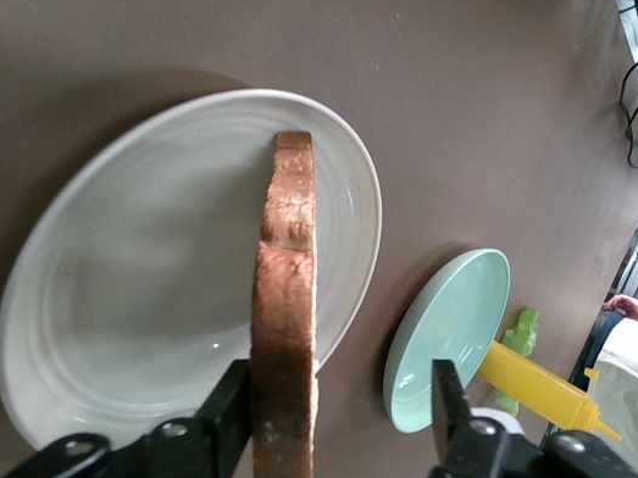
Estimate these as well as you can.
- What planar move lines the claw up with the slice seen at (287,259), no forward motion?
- left: 1.7 cm and up: 4.6 cm
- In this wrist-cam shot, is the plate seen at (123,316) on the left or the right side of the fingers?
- left
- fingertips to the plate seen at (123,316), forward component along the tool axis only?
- around 5.1 cm
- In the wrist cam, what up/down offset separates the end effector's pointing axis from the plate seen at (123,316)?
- up: 0.5 cm
